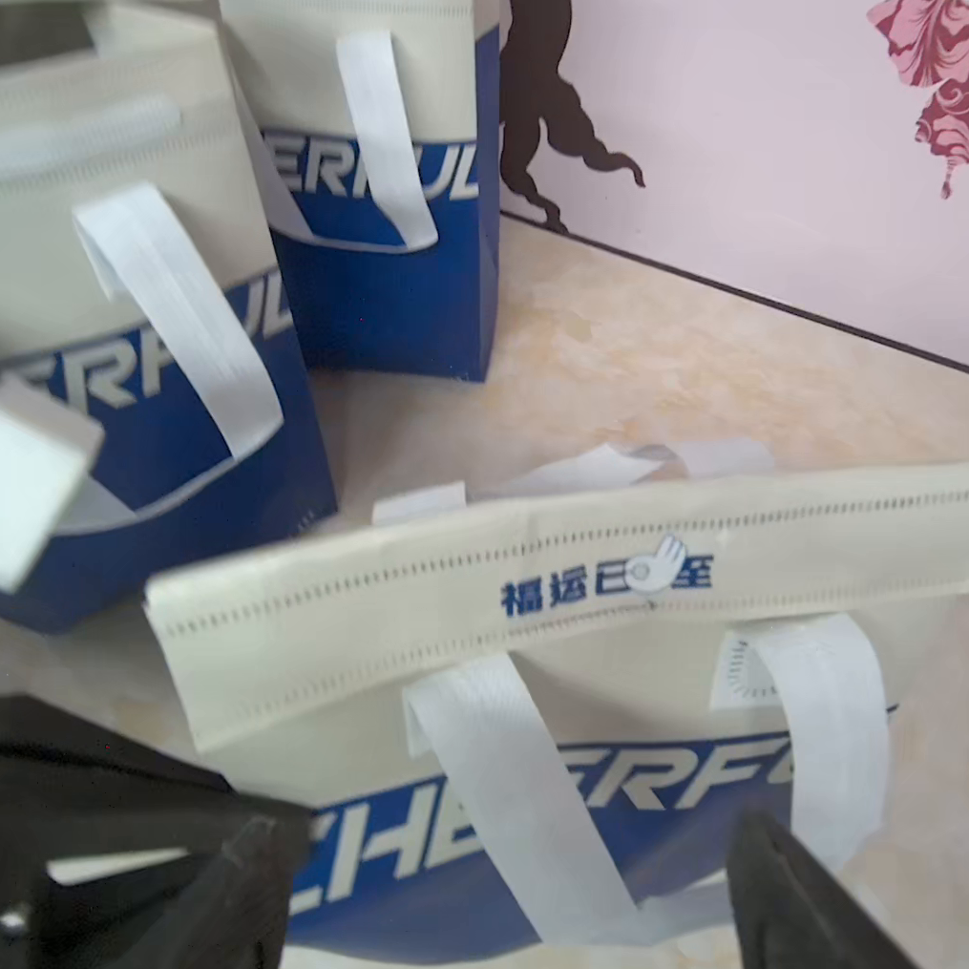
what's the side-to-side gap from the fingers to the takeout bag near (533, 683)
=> 5 mm to the right
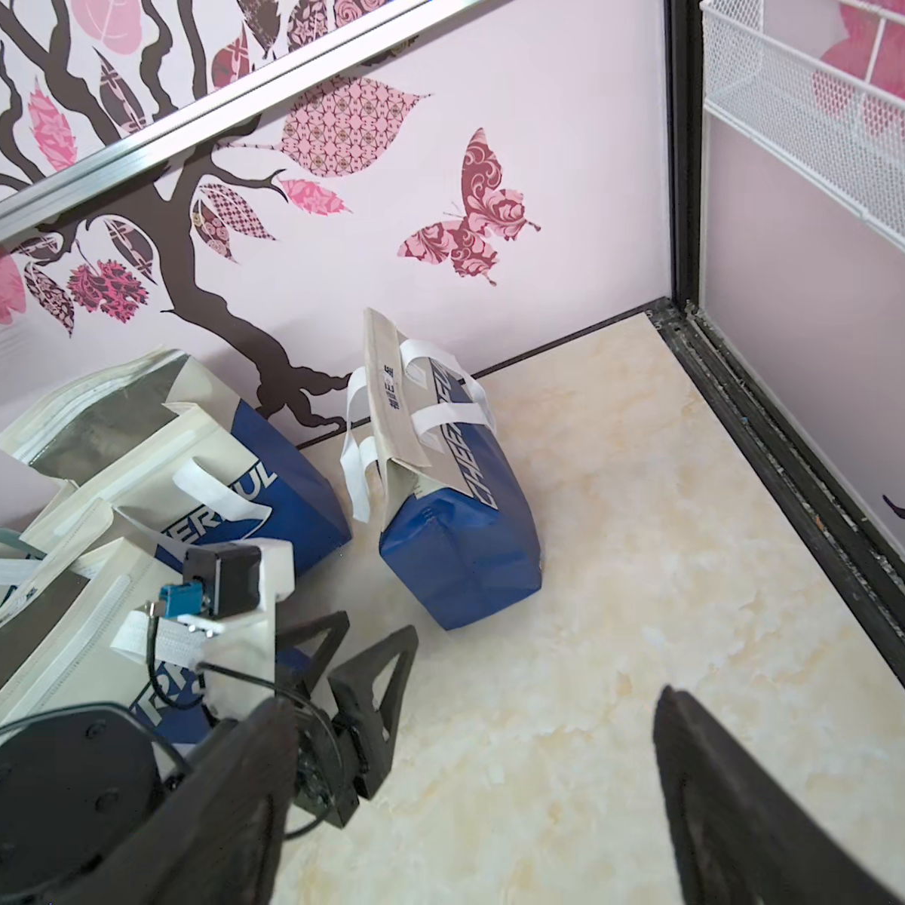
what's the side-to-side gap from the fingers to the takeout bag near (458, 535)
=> 17 mm to the left
